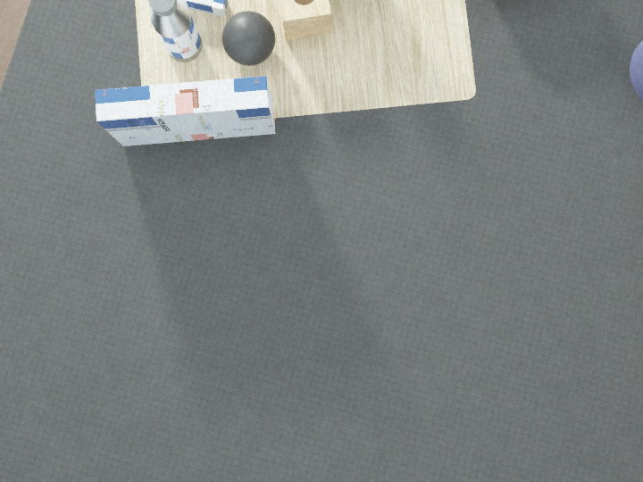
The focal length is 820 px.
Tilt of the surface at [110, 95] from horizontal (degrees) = 0
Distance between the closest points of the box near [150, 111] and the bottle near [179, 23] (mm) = 67
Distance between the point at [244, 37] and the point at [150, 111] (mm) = 157
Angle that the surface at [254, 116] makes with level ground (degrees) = 90
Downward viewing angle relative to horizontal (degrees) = 83
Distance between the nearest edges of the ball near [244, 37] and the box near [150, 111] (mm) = 46
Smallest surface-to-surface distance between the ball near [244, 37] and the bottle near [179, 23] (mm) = 30
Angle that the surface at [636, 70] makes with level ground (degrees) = 90
